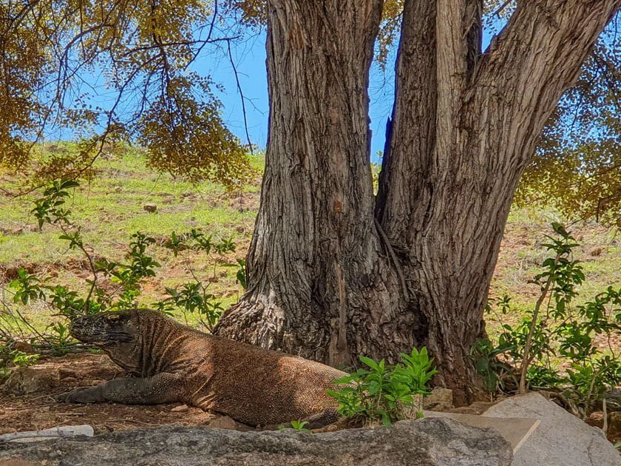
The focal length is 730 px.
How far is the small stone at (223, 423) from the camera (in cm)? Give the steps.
Opposite edges: (209, 421), (239, 424)
Physical size ≈ 14.7 cm
Size in pixels = √((239 - 209)² + (424 - 421)²) = 30 px
Depth = focal length · physical size / size in pixels = 730 · 14.7 / 30 = 357.7 cm
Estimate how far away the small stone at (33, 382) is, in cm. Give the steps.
Opposite edges: (3, 383), (57, 380)
Physical size ≈ 28.4 cm
Size in pixels = √((57 - 3)² + (383 - 380)²) = 54 px
Depth = focal length · physical size / size in pixels = 730 · 28.4 / 54 = 383.9 cm
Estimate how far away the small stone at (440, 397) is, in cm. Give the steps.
Opposite edges: (422, 399), (453, 399)
Physical size ≈ 14.8 cm
Size in pixels = 453 - 422 = 31 px
Depth = focal length · physical size / size in pixels = 730 · 14.8 / 31 = 348.5 cm
